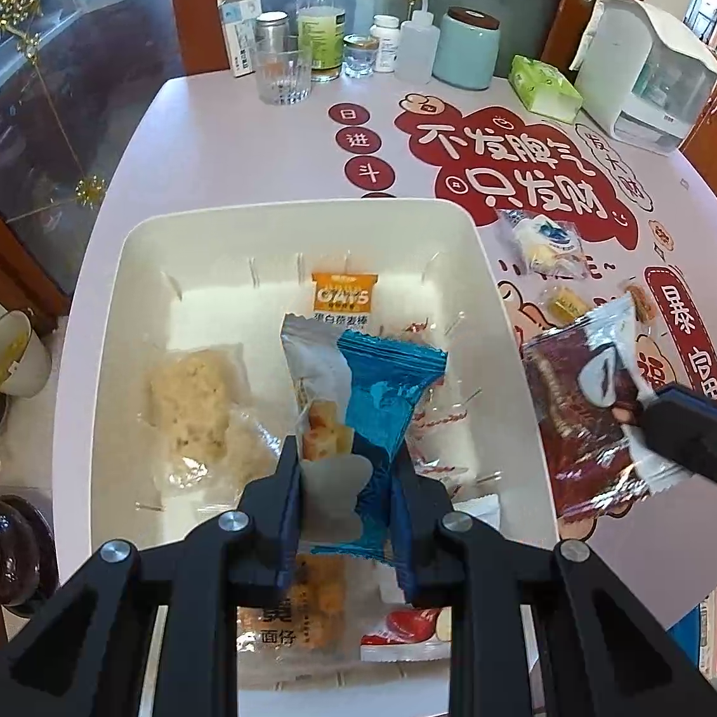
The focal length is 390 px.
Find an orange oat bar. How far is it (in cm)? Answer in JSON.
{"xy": [340, 297], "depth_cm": 29.0}
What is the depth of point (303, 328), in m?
0.116
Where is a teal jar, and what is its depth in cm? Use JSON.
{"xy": [467, 47], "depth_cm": 44.1}
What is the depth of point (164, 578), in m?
0.061
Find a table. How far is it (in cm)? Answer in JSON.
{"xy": [226, 130], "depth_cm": 42.0}
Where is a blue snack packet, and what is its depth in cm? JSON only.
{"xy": [384, 401], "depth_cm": 10.3}
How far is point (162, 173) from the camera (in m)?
0.381
